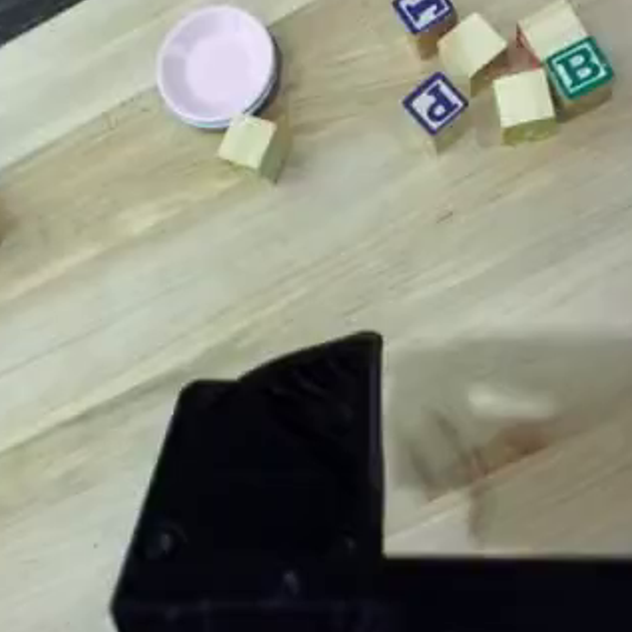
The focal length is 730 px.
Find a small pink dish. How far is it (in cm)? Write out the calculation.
Position in the image: (218, 64)
Opposite edges: (171, 110), (259, 22)
Size in pixels = sqrt((259 - 171)**2 + (110 - 22)**2) = 124 px
True size ~ 8.0 cm
Distance = focal length * true size / size in pixels = 730 * 8.0 / 124 = 47.1 cm
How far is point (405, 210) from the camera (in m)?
0.45
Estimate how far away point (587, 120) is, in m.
0.43
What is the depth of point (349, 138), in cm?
46.1
